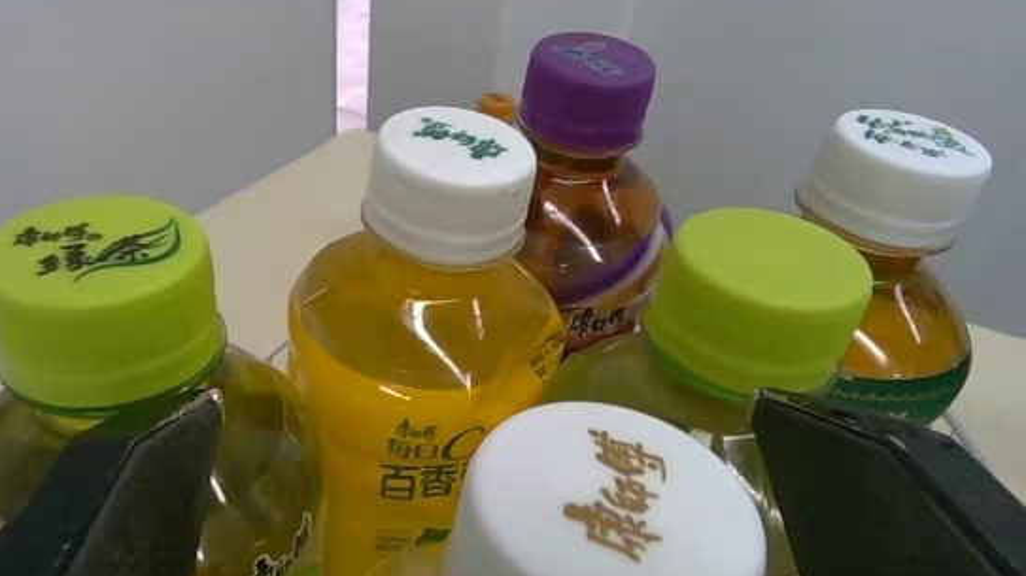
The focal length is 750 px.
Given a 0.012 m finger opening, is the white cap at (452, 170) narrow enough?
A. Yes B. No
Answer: B. No
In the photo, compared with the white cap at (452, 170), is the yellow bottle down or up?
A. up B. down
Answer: B. down
